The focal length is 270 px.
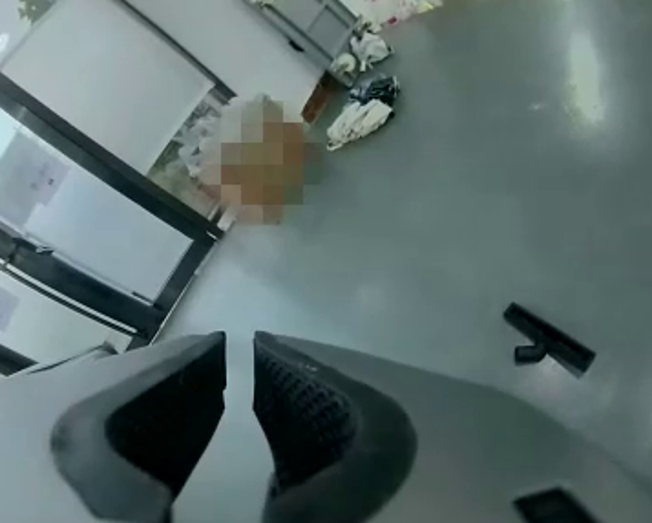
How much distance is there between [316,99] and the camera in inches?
73.08

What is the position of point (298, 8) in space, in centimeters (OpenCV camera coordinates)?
(-7.6, -174.4, 145.0)

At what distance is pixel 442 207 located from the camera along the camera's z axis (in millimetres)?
1012

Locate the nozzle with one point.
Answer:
(550, 341)

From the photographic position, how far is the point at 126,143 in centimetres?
128.8

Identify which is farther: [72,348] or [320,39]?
[320,39]

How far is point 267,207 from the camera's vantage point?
63.57 inches

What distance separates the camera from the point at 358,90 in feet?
5.185

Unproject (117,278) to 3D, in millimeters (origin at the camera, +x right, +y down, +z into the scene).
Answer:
(-1324, 173, 1484)

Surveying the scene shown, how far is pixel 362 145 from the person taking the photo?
1440 millimetres

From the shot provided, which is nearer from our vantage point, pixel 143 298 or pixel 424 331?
pixel 424 331

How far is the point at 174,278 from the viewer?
1.758 metres

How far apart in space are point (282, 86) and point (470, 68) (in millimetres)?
1201

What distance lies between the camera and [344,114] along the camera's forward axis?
58.83 inches

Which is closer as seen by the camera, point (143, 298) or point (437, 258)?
point (437, 258)

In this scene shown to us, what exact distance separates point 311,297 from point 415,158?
747 mm

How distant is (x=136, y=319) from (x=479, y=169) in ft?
6.829

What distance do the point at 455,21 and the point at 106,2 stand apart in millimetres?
2283
